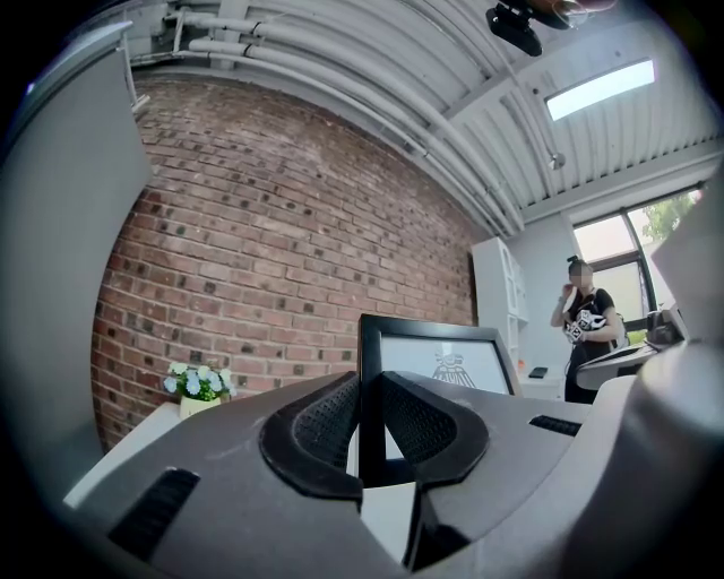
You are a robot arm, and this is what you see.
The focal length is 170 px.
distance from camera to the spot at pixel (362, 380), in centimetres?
Approximately 10.6 centimetres.
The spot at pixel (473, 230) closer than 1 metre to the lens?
No.
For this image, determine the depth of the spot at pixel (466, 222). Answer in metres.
The depth is 1.610 metres.
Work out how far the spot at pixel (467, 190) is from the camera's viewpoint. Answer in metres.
About 1.443 metres from the camera.
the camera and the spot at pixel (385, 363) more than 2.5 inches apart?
Yes.
